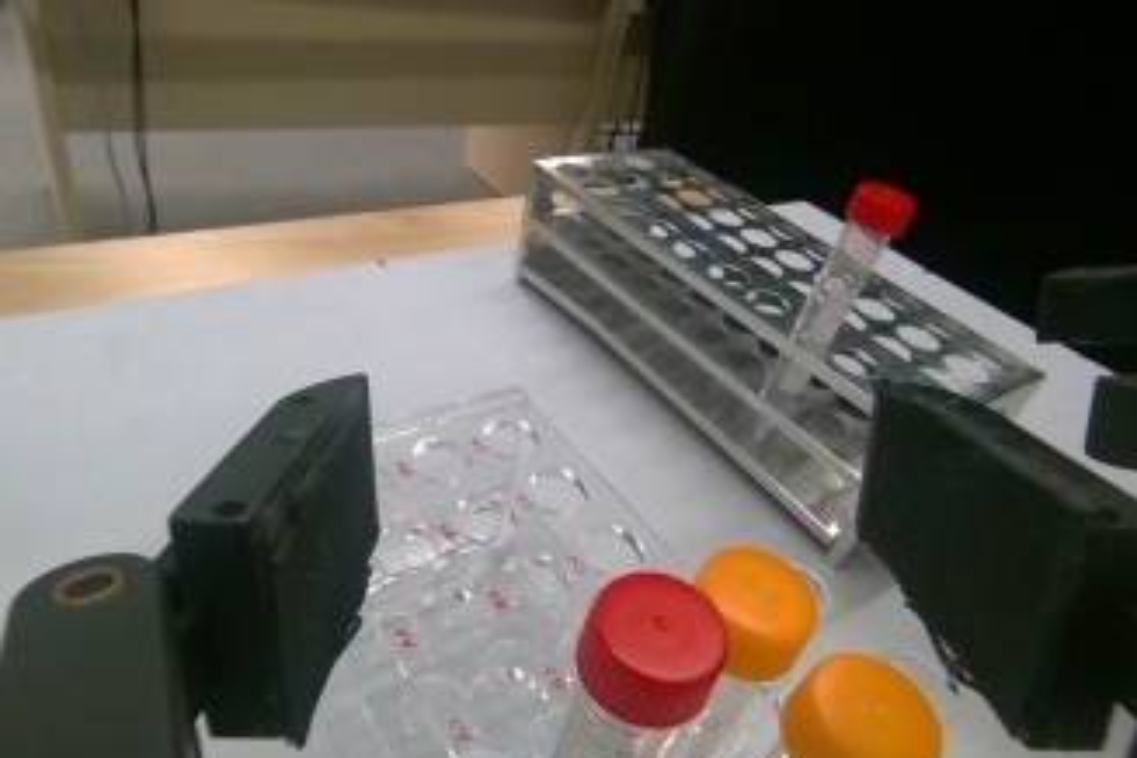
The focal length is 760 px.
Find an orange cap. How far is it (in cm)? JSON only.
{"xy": [759, 592], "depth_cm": 12.4}
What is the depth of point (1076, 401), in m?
0.456
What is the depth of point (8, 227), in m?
1.695
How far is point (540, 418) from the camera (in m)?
0.235
